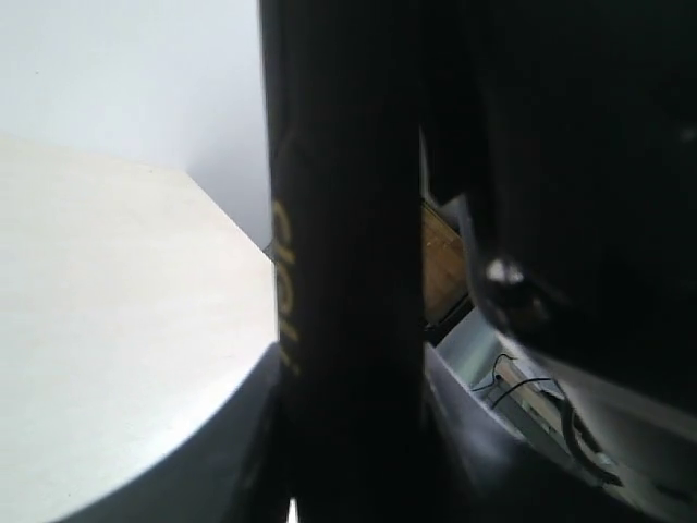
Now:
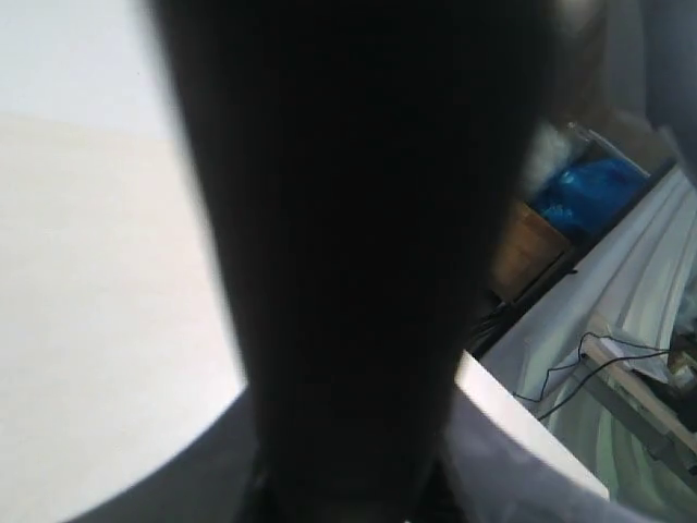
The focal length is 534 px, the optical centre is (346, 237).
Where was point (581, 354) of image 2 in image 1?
[495, 376]
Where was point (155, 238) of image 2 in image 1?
[36, 248]
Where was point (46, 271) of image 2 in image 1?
out of view
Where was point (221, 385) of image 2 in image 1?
[95, 408]
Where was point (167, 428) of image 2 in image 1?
[23, 456]
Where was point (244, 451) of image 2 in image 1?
on the gripper
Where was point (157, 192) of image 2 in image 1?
[46, 200]
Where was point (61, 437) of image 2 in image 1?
out of view
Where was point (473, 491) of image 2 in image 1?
on the gripper
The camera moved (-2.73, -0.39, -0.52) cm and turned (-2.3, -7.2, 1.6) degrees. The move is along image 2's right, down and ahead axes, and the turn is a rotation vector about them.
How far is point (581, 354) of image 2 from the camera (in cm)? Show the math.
Same point in image 1: (495, 376)
Lens distortion: small
Corrected for the turn = (495, 376) rotated by (2.3, 7.2, -1.6) degrees = (572, 354)
Parallax in x = 572 - 581 = -9 px, too small to triangulate
Estimated depth ≈ 191.7 cm
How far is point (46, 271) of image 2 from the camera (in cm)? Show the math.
Same point in image 1: out of view, so can't triangulate
Estimated depth ≈ 37.4 cm
